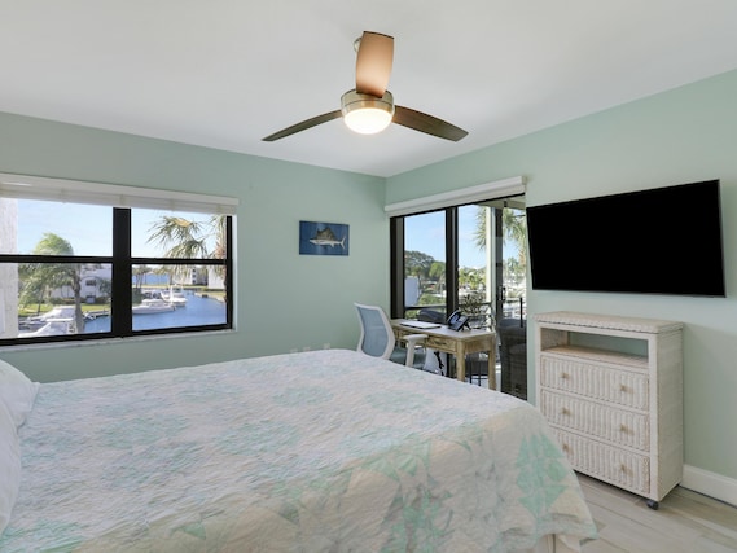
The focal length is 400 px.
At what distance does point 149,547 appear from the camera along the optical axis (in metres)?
0.85

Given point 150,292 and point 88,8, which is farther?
point 150,292

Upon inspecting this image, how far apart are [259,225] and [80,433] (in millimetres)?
2701

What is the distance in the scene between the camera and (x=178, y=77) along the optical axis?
7.60ft

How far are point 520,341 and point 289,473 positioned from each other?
2.95m

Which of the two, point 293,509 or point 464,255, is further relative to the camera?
point 464,255

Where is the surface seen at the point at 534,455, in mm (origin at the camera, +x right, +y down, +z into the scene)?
(633, 685, 1575)

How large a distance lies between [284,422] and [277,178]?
296 centimetres

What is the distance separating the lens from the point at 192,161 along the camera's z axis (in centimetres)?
353

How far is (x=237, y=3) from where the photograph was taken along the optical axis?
1.71 metres

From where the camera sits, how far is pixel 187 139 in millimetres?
3374

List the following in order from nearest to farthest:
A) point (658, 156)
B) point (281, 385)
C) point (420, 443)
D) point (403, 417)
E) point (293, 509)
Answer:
point (293, 509)
point (420, 443)
point (403, 417)
point (281, 385)
point (658, 156)

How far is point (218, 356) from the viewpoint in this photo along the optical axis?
3668 millimetres

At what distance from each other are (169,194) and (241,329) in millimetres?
1361

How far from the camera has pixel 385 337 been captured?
372cm

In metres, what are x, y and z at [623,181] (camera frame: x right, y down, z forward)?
(1.71, -0.64, 2.79)

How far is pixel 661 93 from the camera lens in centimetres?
261

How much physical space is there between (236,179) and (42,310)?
6.25 feet

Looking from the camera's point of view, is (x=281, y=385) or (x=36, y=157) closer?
(x=281, y=385)

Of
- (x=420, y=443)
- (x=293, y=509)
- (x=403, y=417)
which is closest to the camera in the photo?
(x=293, y=509)

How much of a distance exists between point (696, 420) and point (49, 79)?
4358 mm

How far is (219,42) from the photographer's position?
198cm

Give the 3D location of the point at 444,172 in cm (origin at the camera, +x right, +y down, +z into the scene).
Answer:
(76, -104, 407)
